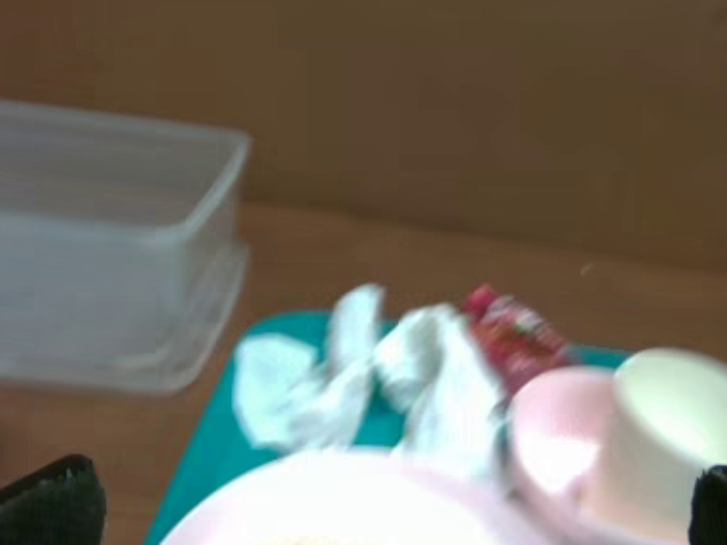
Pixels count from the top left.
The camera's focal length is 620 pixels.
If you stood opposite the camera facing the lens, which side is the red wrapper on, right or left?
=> left
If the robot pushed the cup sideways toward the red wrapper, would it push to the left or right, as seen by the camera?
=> left
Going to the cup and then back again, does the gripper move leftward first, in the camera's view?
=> no
